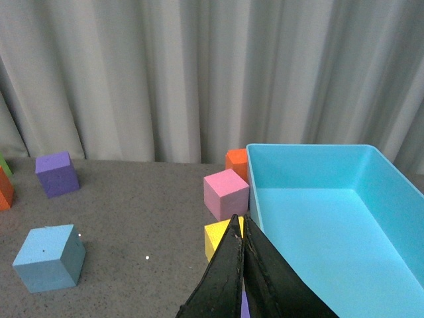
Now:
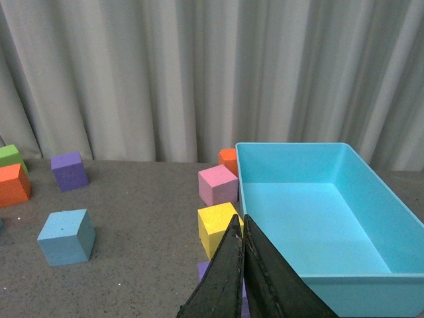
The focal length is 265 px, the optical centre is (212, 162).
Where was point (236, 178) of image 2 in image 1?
[247, 185]
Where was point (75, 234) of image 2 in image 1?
[58, 257]
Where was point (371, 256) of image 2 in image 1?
[406, 281]
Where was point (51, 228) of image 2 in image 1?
[30, 249]
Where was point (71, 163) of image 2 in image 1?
[59, 166]
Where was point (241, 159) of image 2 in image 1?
[253, 162]
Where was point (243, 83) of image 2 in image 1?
[254, 75]
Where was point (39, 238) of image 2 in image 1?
[15, 264]
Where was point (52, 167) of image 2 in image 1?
[37, 171]
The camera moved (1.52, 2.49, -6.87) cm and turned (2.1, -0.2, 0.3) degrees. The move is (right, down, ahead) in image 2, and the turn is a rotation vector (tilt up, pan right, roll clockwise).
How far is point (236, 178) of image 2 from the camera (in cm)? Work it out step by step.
Match in image 1: (247, 185)
Lens distortion: small
With the camera's turn undone = (247, 185) rotated by (-2.1, 0.2, -0.3) degrees = (248, 195)
Parallax in y = 195 - 178 = 17 px
Pixels from centre = 195 - 162 = 33 px
Depth = (focal length * move down - pixels from centre * move ahead) / parallax = (265 * 2.49 - 33 * (-6.87)) / 17 = (659.85 - (-226.71)) / 17 = 886.56 / 17 = 52.2 cm
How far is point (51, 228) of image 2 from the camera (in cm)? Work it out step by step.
Match in image 1: (30, 249)
Lens distortion: small
With the camera's turn undone = (30, 249) rotated by (-2.1, 0.2, -0.3) degrees = (30, 261)
Parallax in y = 261 - 228 = 33 px
Pixels from centre = 261 - 162 = 99 px
Depth = (focal length * move down - pixels from centre * move ahead) / parallax = (265 * 2.49 - 99 * (-6.87)) / 33 = (659.85 - (-680.13)) / 33 = 1339.98 / 33 = 40.6 cm
